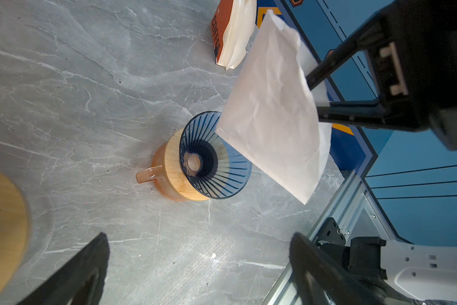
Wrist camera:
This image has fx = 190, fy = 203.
If the true camera distance of the coffee filter at x=273, y=104 were mistakenly recorded as the distance of the blue ribbed dripper at x=212, y=159, would the recorded value for the blue ribbed dripper at x=212, y=159 be too high or too low? too low
Sweeping upward from the bottom border of the picture, would the blue ribbed dripper at x=212, y=159 be reached after the coffee filter at x=273, y=104? no
